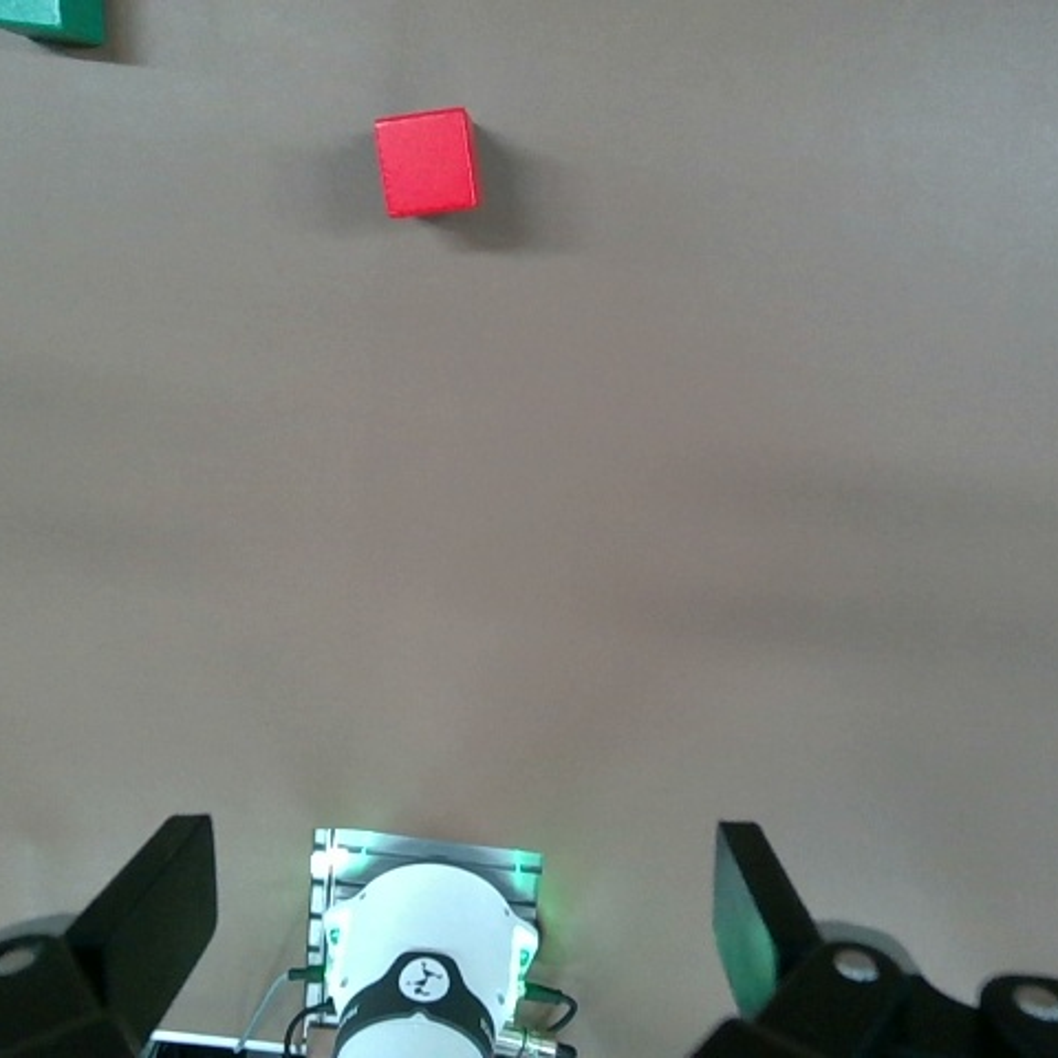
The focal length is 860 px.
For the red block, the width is 5.5 centimetres.
